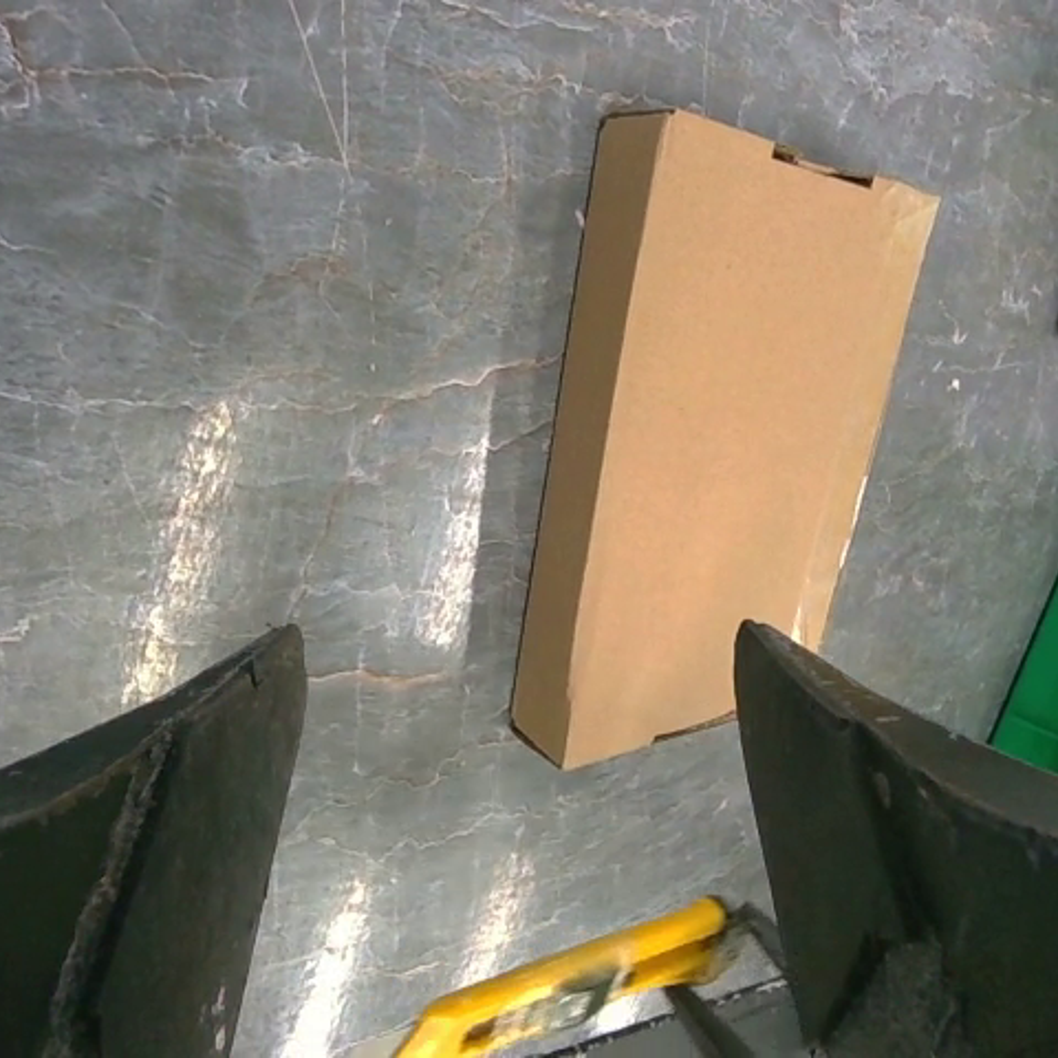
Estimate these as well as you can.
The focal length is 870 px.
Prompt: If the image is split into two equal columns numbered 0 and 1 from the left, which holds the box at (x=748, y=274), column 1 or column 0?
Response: Column 1.

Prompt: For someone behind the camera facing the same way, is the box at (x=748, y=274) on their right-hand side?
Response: Yes.

